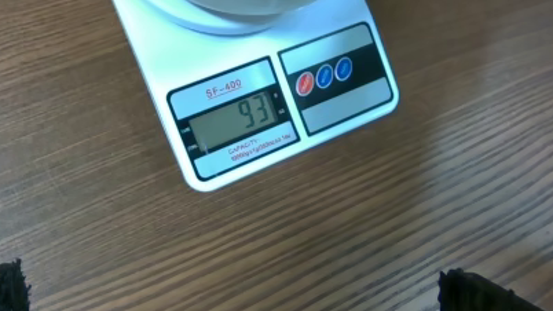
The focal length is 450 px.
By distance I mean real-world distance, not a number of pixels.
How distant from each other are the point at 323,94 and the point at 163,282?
0.488 ft

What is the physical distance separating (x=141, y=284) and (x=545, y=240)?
0.937 feet

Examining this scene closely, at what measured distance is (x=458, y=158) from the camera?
325 mm

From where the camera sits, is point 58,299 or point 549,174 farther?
point 549,174

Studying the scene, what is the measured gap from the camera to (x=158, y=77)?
247 millimetres

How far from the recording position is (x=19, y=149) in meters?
0.24

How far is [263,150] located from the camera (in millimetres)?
268

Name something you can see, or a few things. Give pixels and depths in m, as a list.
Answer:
- grey LCD (242, 120): 0.263 m

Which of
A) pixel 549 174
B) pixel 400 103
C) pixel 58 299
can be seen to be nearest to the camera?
pixel 58 299

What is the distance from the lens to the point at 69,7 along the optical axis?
25.6cm

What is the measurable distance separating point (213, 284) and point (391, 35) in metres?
0.21

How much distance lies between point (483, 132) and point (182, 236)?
0.23 metres

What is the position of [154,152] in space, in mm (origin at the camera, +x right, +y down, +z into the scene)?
(-73, -2, 263)

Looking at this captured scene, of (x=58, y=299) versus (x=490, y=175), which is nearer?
(x=58, y=299)

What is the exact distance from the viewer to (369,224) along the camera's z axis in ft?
0.98

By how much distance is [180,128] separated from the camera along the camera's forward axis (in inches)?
9.87

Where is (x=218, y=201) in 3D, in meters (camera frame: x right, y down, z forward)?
(-0.036, 0.028, 0.272)

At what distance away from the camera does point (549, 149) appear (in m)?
0.35
